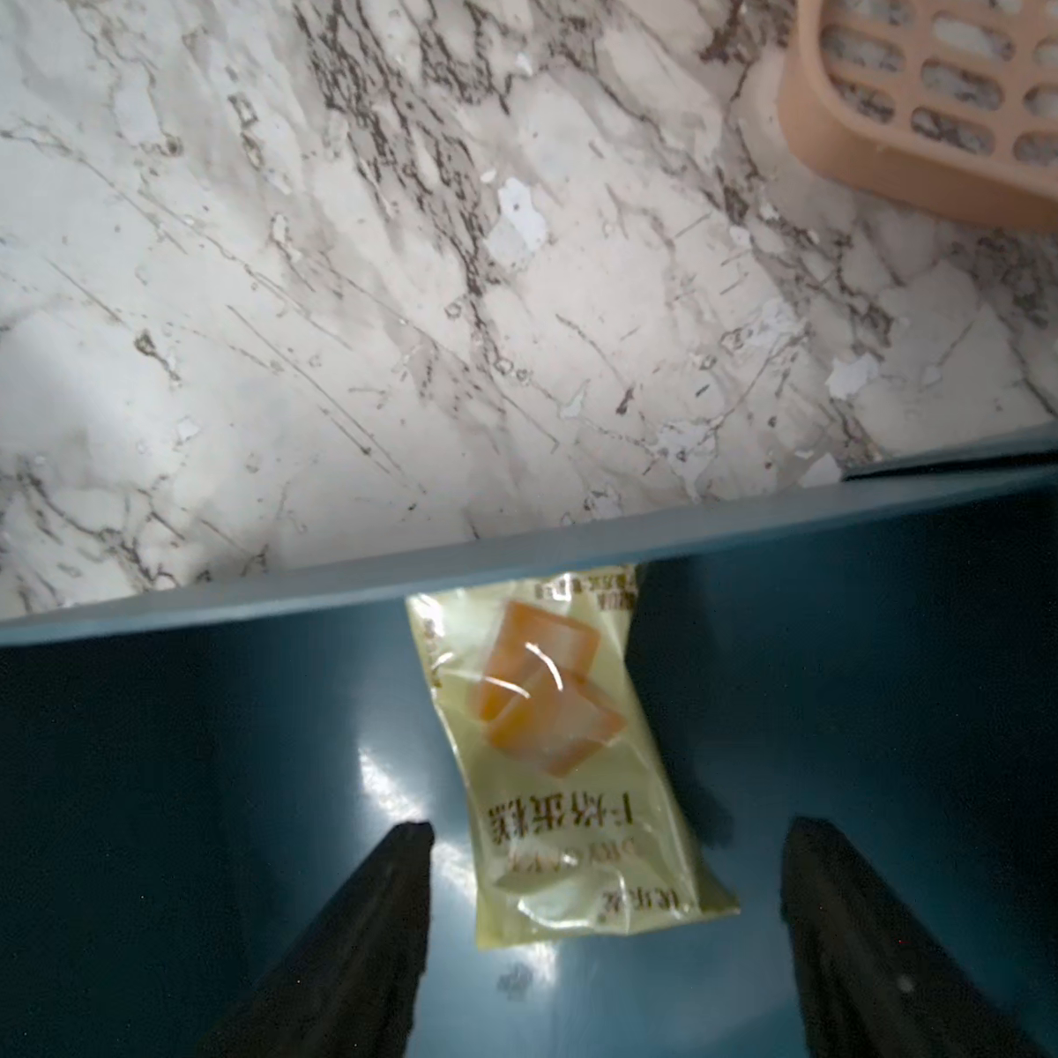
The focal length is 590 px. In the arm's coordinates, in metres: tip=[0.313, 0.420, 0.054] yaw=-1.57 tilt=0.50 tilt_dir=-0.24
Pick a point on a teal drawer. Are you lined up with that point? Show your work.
Teal drawer: at (18, 780)
Spot straight below the gripper: (589, 825)
Gap right in the image ≈ -0.081 m
Gap up in the image ≈ 0.017 m
Image right, in the arm's axes = (cos(yaw), sin(yaw)) = (cos(-1.57), sin(-1.57)) = (0.001, -1.000)
Image up, in the arm's axes = (-sin(yaw), cos(yaw)) = (1.000, 0.001)
Move = gap right * image right + gap up * image up = -0.081 * (0.001, -1.000) + 0.017 * (1.000, 0.001) = (0.017, 0.081) m
Goal = tip + move = (0.313, 0.420) + (0.017, 0.081) = (0.330, 0.501) m
Distance to move = sqrt(0.017^2 + 0.081^2) = 0.083 m
Lined up (within 0.02 m)? 0.083 >= 0.02, so no
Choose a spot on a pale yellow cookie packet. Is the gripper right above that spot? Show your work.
Pale yellow cookie packet: at (551, 734)
Spot straight below the gripper: (589, 825)
Gap right in the image ≈ -0.008 m
Gap up in the image ≈ 0.016 m
Image right, in the arm's axes = (cos(yaw), sin(yaw)) = (cos(-1.57), sin(-1.57)) = (0.001, -1.000)
Image up, in the arm's axes = (-sin(yaw), cos(yaw)) = (1.000, 0.001)
Move = gap right * image right + gap up * image up = -0.008 * (0.001, -1.000) + 0.016 * (1.000, 0.001) = (0.016, 0.008) m
Goal = tip + move = (0.313, 0.420) + (0.016, 0.008) = (0.329, 0.428) m
Distance to move = sqrt(0.016^2 + 0.008^2) = 0.018 m
Lined up (within 0.02 m)? 0.018 < 0.02, so yes
